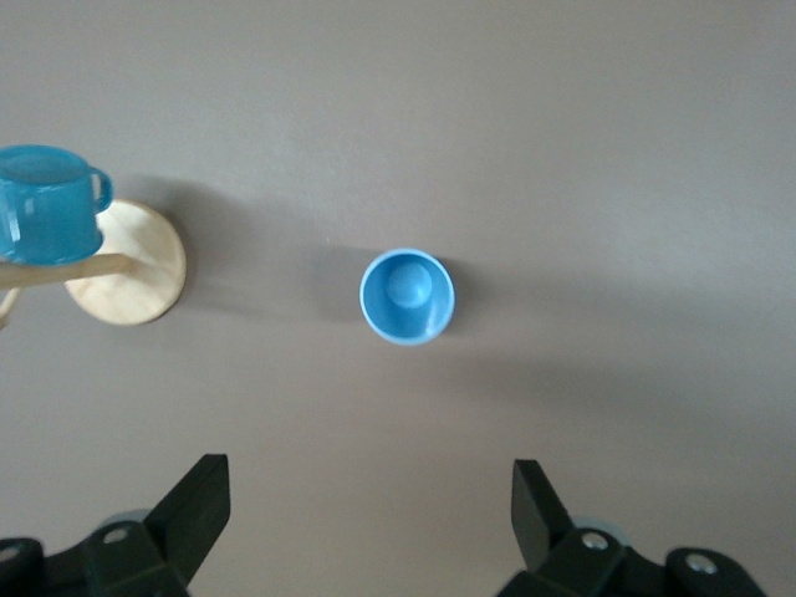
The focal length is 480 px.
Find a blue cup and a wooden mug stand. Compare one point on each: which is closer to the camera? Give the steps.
Blue cup: at (51, 205), depth ≈ 35.2 cm
Wooden mug stand: at (131, 282), depth ≈ 50.0 cm
Compare the depths: 35.2 < 50.0
Closer to the camera: blue cup
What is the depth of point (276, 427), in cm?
53.1
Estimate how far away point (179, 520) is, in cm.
11.9
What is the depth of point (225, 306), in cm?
51.3
